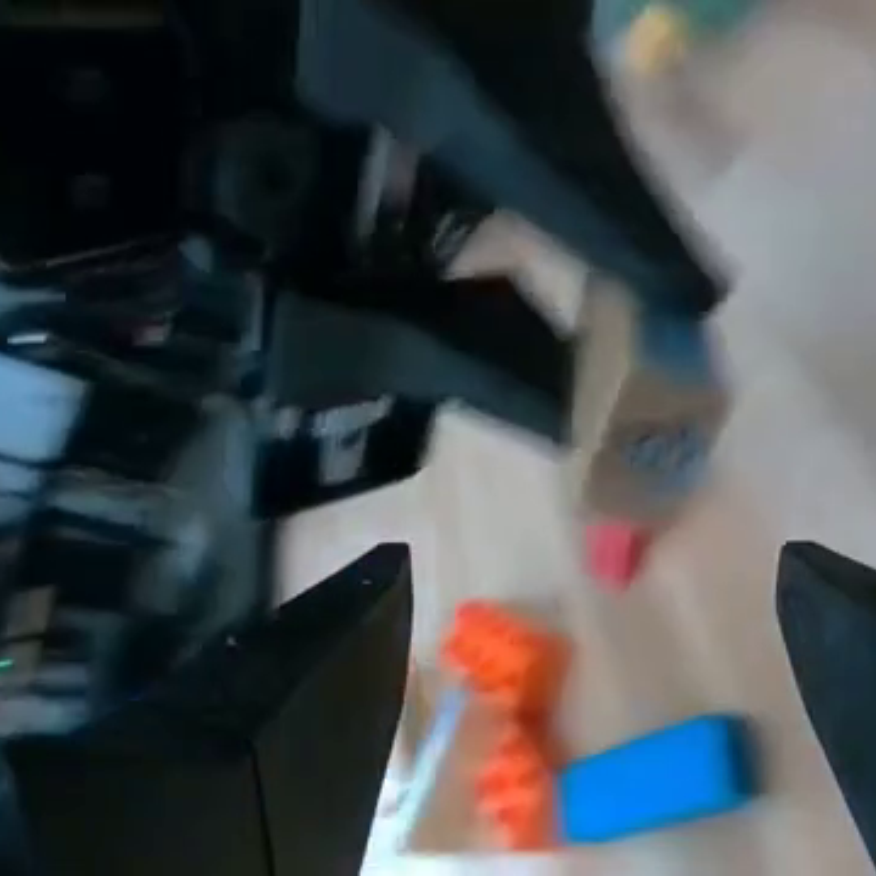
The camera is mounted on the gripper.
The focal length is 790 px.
Which side of the blue block @ (677, 777) needs a block so the orange block @ (504, 653) can't slide sideways into it, left or right, from the camera's view? -> left
Along the camera's left-right direction, which way would the orange block @ (504, 653) have to move to get farther from the blue block @ (677, 777): right or left? -> left
